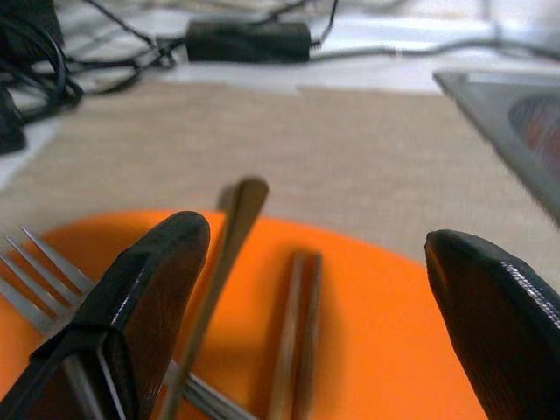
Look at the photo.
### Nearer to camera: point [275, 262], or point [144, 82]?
point [275, 262]

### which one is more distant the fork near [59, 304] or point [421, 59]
point [421, 59]

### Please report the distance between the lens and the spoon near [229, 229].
17.7 cm

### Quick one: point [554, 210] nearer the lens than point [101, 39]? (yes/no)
yes

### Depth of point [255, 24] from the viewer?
39.0 cm

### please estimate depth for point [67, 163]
24.9 cm

